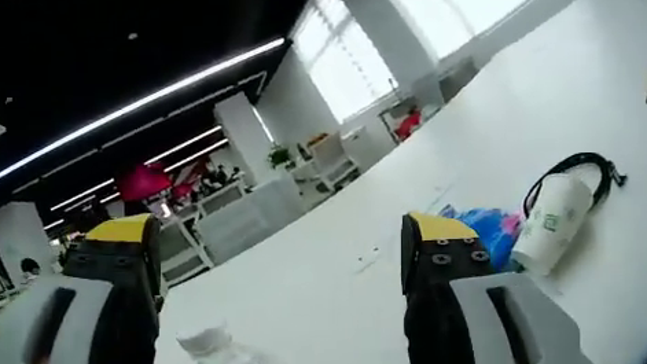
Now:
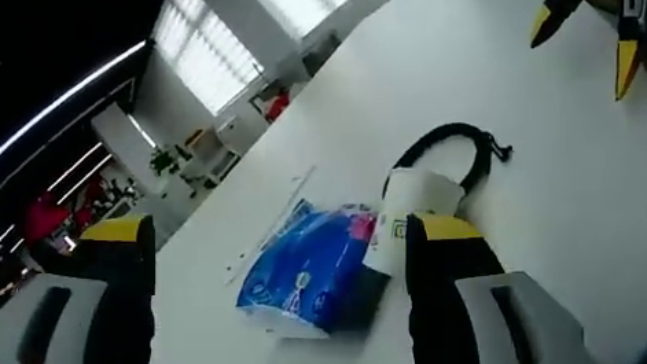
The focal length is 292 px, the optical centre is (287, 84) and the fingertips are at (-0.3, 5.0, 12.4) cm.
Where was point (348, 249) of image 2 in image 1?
[499, 241]
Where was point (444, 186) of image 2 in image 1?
[584, 193]
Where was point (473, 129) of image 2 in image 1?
[600, 158]
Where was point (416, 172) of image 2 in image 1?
[569, 177]
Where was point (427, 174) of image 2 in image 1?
[576, 181]
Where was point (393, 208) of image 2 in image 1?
[548, 203]
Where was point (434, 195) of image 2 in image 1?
[577, 198]
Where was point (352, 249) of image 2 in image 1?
[502, 241]
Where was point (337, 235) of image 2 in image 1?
[491, 229]
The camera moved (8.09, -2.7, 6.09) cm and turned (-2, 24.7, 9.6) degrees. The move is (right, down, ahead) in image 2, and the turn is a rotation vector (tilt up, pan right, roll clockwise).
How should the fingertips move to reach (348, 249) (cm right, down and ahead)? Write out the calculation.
Same point in image 1: (499, 241)
Lens distortion: too large to triangulate
Estimated depth ~ 23.1 cm
Right of the camera ~ 5.5 cm
Down from the camera ~ 15.0 cm
Offset = (right, down, depth) - fingertips = (5.5, 15.0, 23.1) - (-0.3, 5.0, 12.4) = (5.8, 10.0, 10.7) cm
Between the fingers? no
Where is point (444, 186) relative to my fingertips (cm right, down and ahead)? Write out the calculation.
Same point in image 1: (584, 193)
Lens distortion: too large to triangulate
Estimated depth ~ 19.8 cm
Right of the camera ~ 12.5 cm
Down from the camera ~ 8.1 cm
Offset = (right, down, depth) - fingertips = (12.5, 8.1, 19.8) - (-0.3, 5.0, 12.4) = (12.8, 3.1, 7.4) cm
Between the fingers? no
